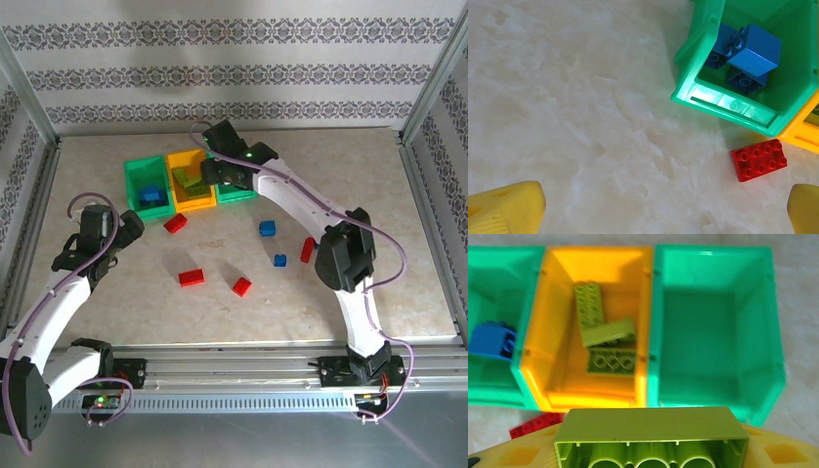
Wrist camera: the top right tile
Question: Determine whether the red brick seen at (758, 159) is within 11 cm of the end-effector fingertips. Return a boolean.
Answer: false

